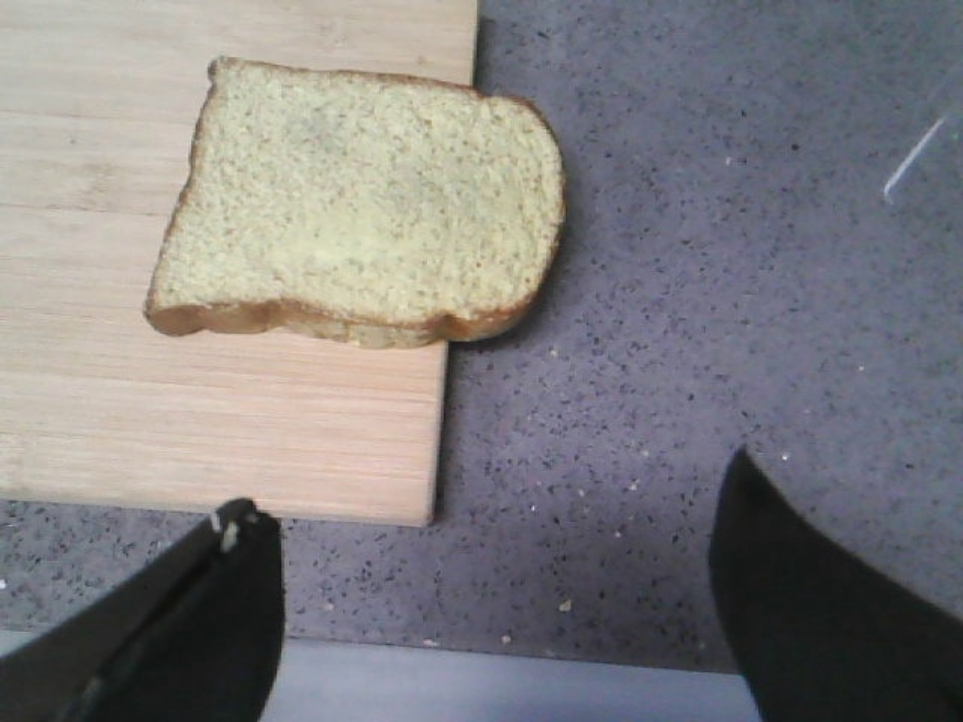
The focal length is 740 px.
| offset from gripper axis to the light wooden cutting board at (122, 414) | 0.126 meters to the left, 0.042 meters down |
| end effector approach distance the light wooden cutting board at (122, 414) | 0.133 meters |
